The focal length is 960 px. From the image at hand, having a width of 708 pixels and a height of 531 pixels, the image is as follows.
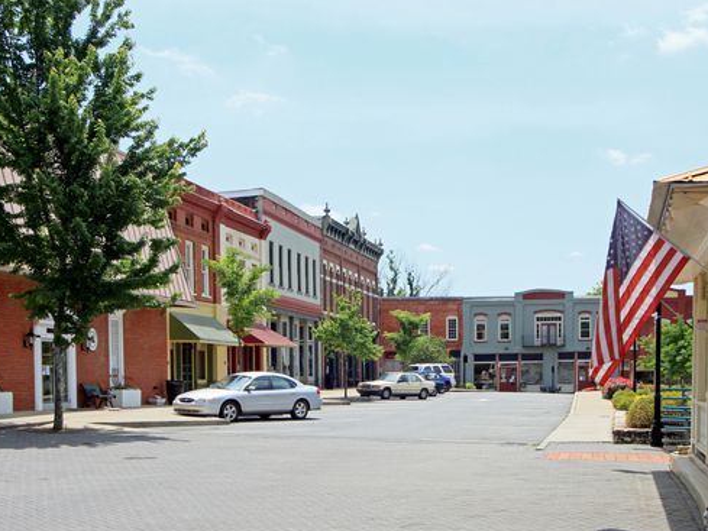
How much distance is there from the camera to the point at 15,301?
26965mm

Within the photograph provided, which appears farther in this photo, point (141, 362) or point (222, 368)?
point (222, 368)

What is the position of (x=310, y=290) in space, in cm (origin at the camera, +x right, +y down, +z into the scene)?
(-268, 152, 5897)

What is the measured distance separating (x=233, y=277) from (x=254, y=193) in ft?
39.3

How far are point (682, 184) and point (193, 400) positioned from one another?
1978 cm

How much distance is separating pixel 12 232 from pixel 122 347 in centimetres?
1223

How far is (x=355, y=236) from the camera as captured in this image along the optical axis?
69075 mm

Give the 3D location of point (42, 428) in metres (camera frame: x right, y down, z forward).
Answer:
(-7.21, 3.79, 22.09)

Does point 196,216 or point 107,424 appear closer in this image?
point 107,424

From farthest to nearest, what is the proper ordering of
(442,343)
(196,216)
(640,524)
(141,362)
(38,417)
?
(442,343), (196,216), (141,362), (38,417), (640,524)

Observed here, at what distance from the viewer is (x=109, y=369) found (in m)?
32.2

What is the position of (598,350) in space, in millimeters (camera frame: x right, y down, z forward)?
(2679, 936, 10500)

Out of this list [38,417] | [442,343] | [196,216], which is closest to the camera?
[38,417]

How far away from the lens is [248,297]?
3870 centimetres

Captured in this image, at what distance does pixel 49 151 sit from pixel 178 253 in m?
14.6

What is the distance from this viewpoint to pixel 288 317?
180 ft

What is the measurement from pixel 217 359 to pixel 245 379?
587 inches

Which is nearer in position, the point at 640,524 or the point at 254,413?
the point at 640,524

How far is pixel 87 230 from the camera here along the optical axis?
20.6 meters

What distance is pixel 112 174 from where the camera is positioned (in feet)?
69.1

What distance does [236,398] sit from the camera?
26.3 m

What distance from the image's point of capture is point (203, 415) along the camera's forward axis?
86.6 ft

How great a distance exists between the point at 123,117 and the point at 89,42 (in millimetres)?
2357
